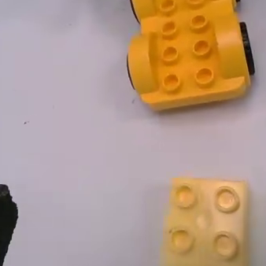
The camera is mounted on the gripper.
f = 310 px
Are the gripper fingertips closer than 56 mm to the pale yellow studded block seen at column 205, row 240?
yes
